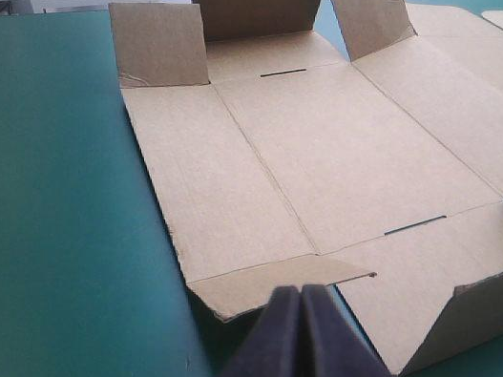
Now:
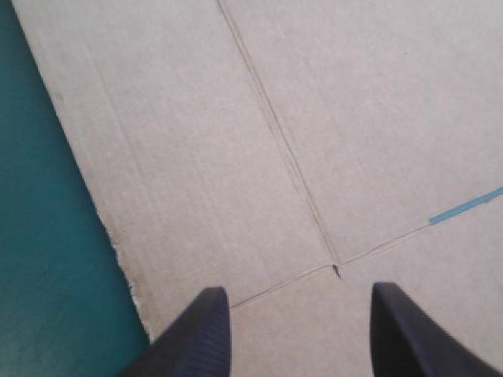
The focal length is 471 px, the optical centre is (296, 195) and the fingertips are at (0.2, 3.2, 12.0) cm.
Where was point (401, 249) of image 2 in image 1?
[364, 247]
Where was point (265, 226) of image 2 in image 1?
[269, 230]
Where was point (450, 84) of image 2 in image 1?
[390, 169]
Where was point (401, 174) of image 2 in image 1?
[362, 210]
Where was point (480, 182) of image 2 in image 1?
[419, 215]
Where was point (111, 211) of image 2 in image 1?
[172, 217]
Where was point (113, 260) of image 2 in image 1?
[169, 241]
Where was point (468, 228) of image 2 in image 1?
[413, 237]
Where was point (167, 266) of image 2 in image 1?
[202, 245]
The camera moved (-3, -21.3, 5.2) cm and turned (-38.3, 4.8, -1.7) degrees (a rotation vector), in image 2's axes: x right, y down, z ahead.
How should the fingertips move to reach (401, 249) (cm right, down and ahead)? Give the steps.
Same point in image 1: (364, 247)
Lens distortion: small
Corrected for the turn = (364, 247) rotated by (38.3, -4.8, 1.7) degrees = (334, -96)
Parallax in y = -96 - 249 = -345 px
Pixels from centre = -96 - 195 = -291 px
Depth = (focal length * move down - pixels from centre * move ahead) / parallax = (471 * (-21.3) - (-291) * 5.2) / (-345) = (-10032.3 - (-1513.2)) / (-345) = -8519.1 / (-345) = 24.7 cm
Right of the camera = (x - centre x) * depth / focal length = (401 - 296) * 24.7 / 471 = 5.5 cm
Down from the camera = (y - centre y) * depth / focal length = (249 - 195) * 24.7 / 471 = 2.8 cm
From the fingertips = (right, down, depth) - fingertips = (5.5, 2.8, 24.7) - (0.2, 3.2, 12.0) = (5.3, -0.4, 12.7) cm
Would closing now pinch that exact spot? no
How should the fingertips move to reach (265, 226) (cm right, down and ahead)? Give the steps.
Same point in image 1: (269, 230)
Lens distortion: small
Corrected for the turn = (269, 230) rotated by (38.3, -4.8, 1.7) degrees = (222, -127)
Parallax in y = -127 - 226 = -353 px
Pixels from centre = -127 - 195 = -322 px
Depth = (focal length * move down - pixels from centre * move ahead) / parallax = (471 * (-21.3) - (-322) * 5.2) / (-353) = (-10032.3 - (-1674.4)) / (-353) = -8357.9 / (-353) = 23.7 cm
Right of the camera = (x - centre x) * depth / focal length = (265 - 296) * 23.7 / 471 = -1.6 cm
Down from the camera = (y - centre y) * depth / focal length = (226 - 195) * 23.7 / 471 = 1.6 cm
From the fingertips = (right, down, depth) - fingertips = (-1.6, 1.6, 23.7) - (0.2, 3.2, 12.0) = (-1.8, -1.6, 11.7) cm
Would closing now pinch that exact spot? no
